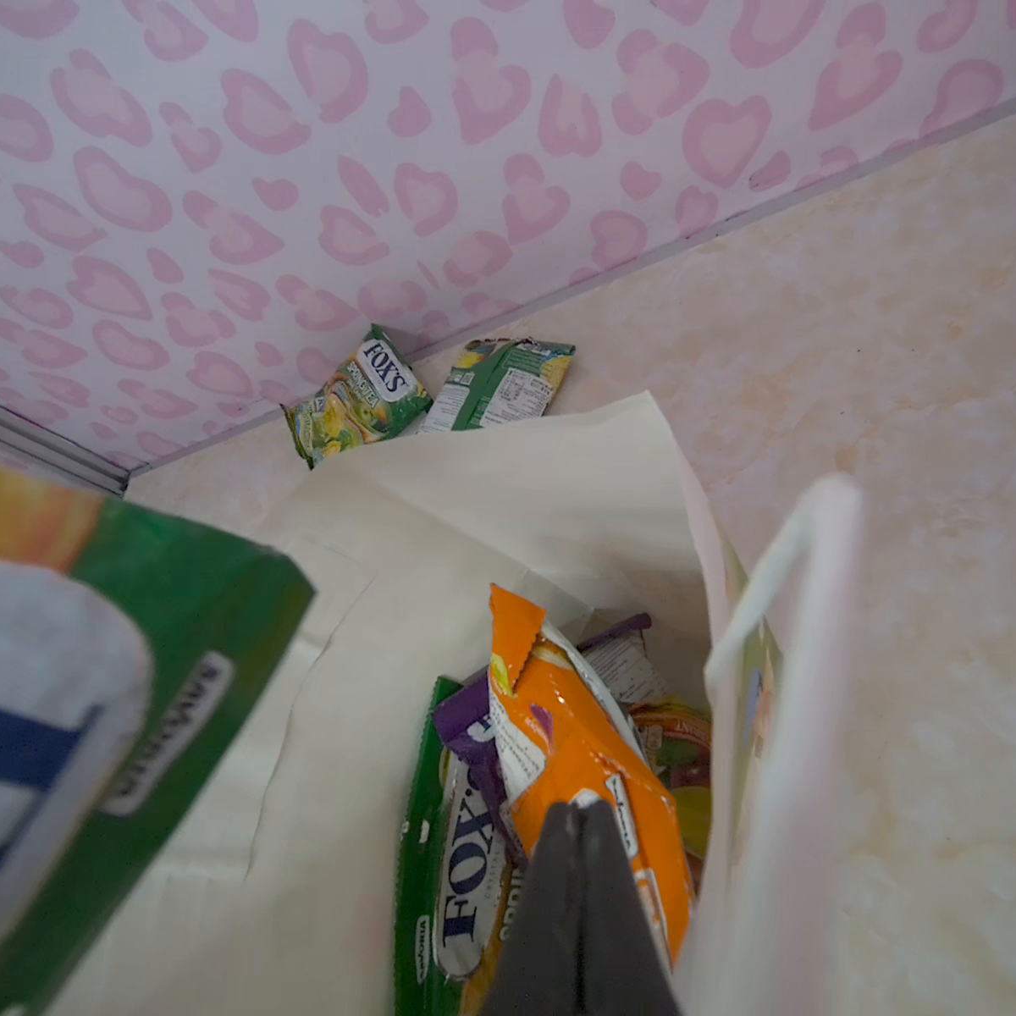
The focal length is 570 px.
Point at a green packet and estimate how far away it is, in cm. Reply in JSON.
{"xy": [372, 396], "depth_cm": 58.1}
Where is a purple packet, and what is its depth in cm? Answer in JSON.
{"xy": [463, 710], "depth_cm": 27.2}
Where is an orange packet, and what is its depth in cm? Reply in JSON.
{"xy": [565, 735], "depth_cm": 19.8}
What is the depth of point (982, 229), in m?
0.414
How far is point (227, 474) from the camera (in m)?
0.689
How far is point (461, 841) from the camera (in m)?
0.274
